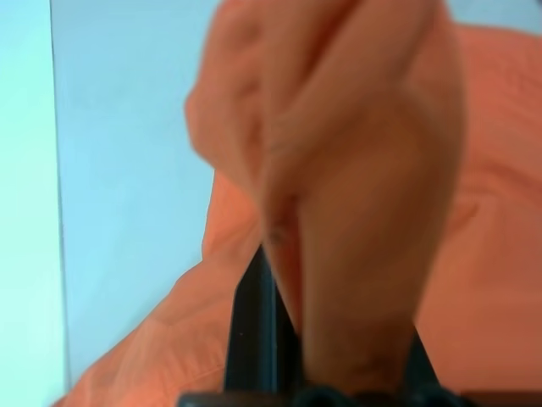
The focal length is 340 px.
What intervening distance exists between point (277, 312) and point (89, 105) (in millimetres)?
318

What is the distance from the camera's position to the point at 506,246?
6.35 inches

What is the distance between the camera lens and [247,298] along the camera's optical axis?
0.226ft

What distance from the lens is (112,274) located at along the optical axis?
247 mm

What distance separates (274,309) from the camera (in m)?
0.07

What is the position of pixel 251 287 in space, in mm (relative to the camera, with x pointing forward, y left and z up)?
(71, 4, -18)

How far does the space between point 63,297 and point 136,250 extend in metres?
0.07

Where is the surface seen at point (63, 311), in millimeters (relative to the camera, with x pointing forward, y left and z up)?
(245, 151, -81)

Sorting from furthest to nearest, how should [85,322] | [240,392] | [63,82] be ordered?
1. [63,82]
2. [85,322]
3. [240,392]

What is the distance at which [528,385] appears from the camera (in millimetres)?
145

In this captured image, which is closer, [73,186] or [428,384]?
[428,384]

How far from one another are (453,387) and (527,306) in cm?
5.2

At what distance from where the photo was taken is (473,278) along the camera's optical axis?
0.524ft

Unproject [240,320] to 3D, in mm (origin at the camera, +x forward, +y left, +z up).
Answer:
(65, 6, -23)

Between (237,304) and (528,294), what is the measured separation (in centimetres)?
15.8

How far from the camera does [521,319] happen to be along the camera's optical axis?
0.15 meters

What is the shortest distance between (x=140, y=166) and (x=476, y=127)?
0.774ft

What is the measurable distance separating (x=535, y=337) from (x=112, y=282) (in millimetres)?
255

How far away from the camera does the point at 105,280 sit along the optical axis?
24.7 centimetres

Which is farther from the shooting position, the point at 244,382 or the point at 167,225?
the point at 167,225

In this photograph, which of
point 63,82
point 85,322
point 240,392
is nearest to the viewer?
point 240,392

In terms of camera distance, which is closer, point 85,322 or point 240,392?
point 240,392

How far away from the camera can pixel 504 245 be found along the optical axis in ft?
0.53
